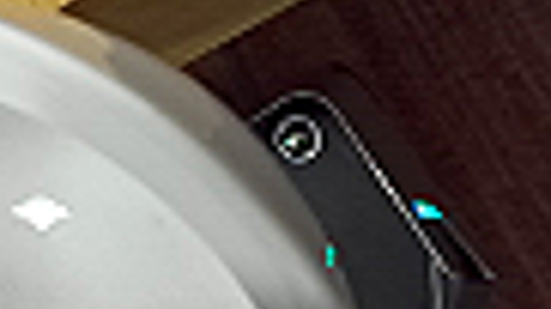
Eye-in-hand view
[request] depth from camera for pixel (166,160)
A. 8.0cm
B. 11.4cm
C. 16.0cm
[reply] B
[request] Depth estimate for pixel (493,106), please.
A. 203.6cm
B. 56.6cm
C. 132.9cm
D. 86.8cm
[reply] D
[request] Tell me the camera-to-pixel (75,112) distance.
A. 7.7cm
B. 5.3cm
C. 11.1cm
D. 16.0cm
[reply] C
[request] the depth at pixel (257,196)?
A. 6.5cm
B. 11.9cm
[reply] B
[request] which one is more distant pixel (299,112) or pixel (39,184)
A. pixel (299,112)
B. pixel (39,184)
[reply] A
